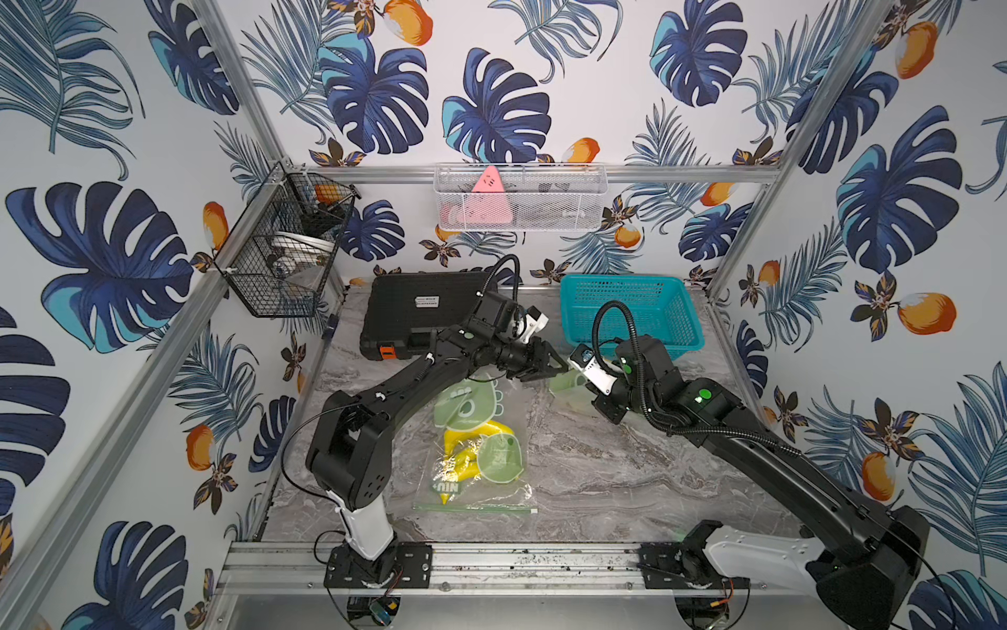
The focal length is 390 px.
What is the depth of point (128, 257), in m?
0.57
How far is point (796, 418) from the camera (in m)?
0.91
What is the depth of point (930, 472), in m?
0.61
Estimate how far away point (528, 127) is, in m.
0.87
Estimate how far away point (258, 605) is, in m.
0.72
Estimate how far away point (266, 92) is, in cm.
82.3
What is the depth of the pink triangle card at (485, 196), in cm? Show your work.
Endpoints: (485, 167), (485, 224)
Real size ≈ 12.8 cm
Size in pixels = 224 - 167 = 57 px
Depth = focal length · real size / size in pixels = 390 · 12.8 / 57 = 87.6 cm
